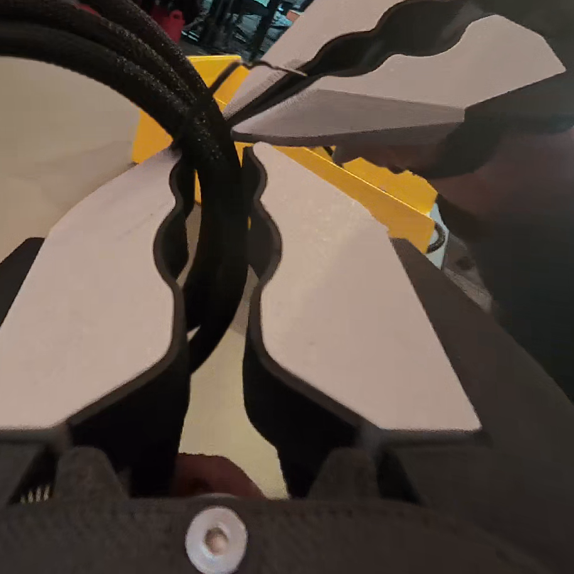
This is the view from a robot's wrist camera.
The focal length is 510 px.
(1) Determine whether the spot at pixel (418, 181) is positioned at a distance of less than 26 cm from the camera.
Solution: no
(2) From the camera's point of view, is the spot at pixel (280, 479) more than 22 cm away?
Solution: yes
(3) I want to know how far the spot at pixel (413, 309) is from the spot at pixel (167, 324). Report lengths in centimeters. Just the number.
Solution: 3.8
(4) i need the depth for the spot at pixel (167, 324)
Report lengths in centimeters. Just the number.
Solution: 7.7
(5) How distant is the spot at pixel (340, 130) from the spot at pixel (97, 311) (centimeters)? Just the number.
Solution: 8.6
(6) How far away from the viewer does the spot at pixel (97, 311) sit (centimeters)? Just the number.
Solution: 7.7
